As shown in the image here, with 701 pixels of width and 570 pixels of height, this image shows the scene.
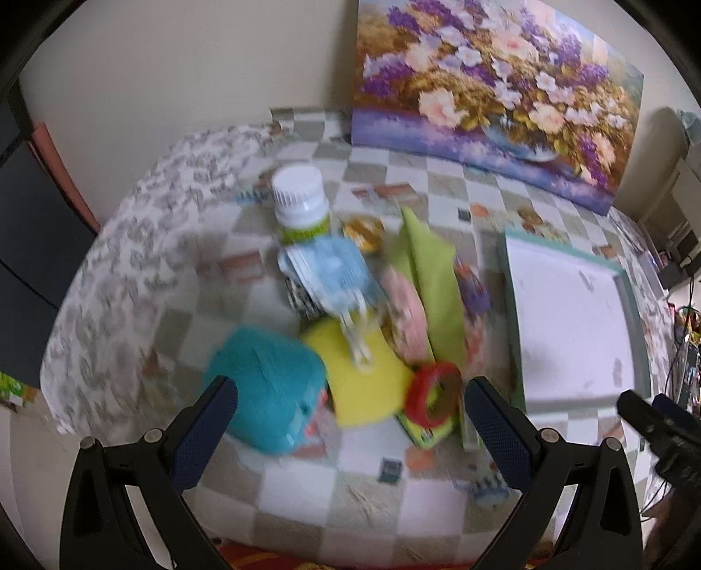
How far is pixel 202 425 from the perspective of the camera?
0.073 metres

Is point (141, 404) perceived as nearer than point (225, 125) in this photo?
Yes

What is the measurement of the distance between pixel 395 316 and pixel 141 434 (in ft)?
1.022

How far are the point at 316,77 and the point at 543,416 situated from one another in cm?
67.5

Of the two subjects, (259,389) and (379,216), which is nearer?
(259,389)

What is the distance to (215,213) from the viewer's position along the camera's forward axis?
36.0 centimetres

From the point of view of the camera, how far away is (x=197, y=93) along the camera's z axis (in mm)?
429

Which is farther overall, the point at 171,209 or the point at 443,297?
the point at 171,209

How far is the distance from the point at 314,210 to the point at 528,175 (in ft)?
1.391

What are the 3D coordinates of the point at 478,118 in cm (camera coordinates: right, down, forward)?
(22.2, -31.4, 34.3)

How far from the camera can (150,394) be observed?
237 mm

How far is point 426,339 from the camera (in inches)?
8.26

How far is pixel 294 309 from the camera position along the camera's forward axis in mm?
287

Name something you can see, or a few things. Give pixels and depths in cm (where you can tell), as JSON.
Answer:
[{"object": "red tape roll", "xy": [433, 394]}, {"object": "green cloth", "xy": [432, 280], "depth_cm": 23.1}, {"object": "blue face mask", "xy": [332, 267], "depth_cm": 23.7}, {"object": "white bottle", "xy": [300, 202], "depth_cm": 24.2}, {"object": "teal pouch", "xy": [267, 390], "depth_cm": 16.4}, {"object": "flower painting", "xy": [495, 91], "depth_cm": 29.8}]

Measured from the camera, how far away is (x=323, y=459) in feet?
0.714

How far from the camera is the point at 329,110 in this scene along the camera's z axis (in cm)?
42.4

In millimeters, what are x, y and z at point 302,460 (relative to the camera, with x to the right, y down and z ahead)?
(-44, 148, 217)

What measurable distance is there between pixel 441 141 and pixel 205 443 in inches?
19.90
